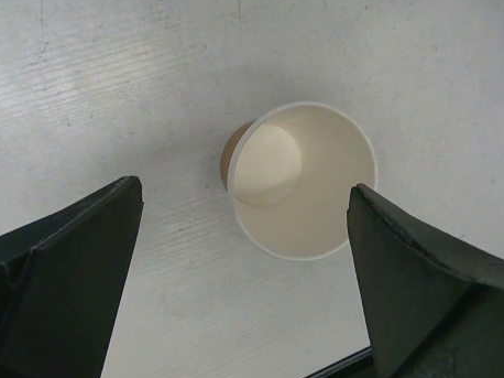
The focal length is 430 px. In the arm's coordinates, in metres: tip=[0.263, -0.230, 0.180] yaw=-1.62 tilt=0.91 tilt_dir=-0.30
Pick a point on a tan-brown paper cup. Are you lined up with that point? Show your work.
Tan-brown paper cup: at (293, 163)
Going straight down, the gripper lands at: (181, 161)
Offset right in the picture ≈ 0.085 m
Offset up in the picture ≈ -0.003 m
Picture right, in the arm's axes = (cos(yaw), sin(yaw)) = (cos(-1.62), sin(-1.62)) = (-0.049, -0.999)
Picture up, in the arm's axes = (-sin(yaw), cos(yaw)) = (0.999, -0.049)
Move = offset right · picture right + offset up · picture up = 0.085 · (-0.049, -0.999) + (-0.003) · (0.999, -0.049) = (-0.007, -0.085) m
Target = tip + move = (0.263, -0.230) + (-0.007, -0.085) = (0.256, -0.315) m
Length of the move = √((-0.007)² + (-0.085)²) = 0.085 m
Lined up (within 0.02 m)? 0.085 ≥ 0.02, so no
